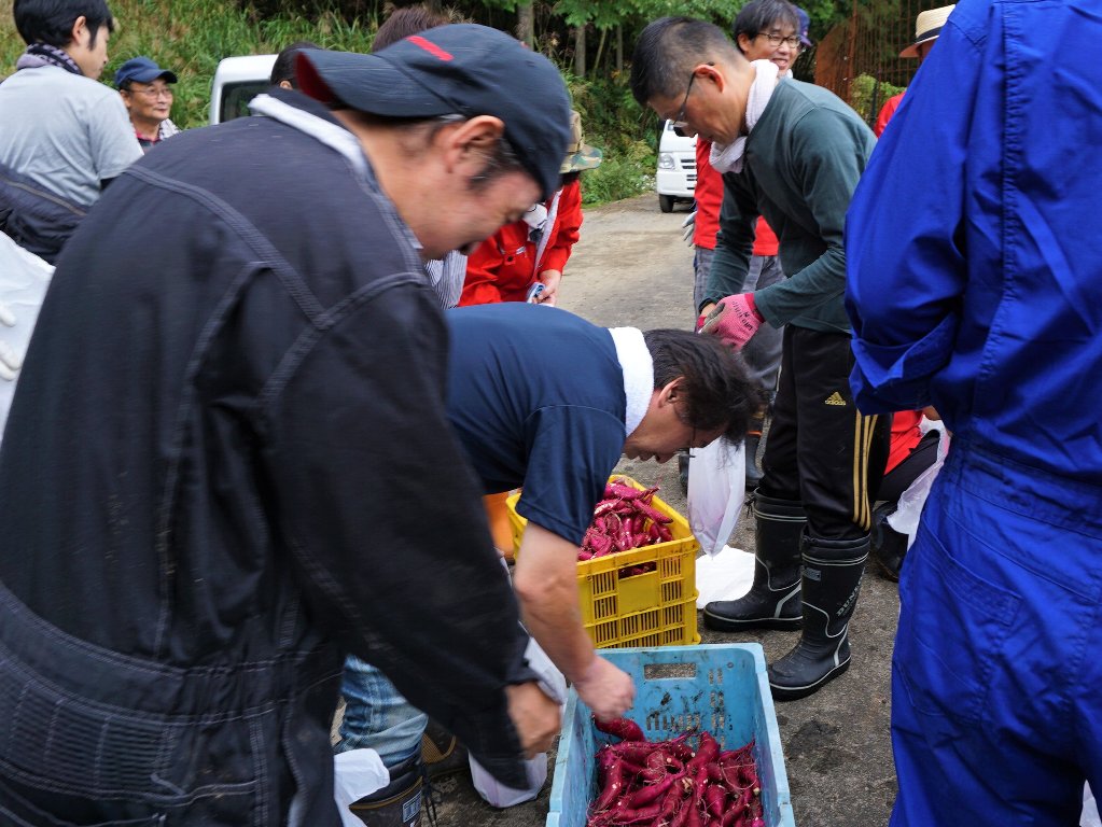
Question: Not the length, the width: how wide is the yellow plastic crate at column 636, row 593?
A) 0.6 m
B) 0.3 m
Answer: B

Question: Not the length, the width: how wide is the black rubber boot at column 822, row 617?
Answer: 0.1 m

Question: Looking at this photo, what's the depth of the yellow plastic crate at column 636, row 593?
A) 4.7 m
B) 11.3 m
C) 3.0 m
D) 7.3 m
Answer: C

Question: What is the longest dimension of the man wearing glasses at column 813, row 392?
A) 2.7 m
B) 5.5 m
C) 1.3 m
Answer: C

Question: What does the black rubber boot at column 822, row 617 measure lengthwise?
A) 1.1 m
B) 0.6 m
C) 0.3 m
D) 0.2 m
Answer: C

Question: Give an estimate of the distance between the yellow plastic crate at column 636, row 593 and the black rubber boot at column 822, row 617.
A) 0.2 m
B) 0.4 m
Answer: B

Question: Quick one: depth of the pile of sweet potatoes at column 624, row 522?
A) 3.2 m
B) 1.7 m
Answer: A

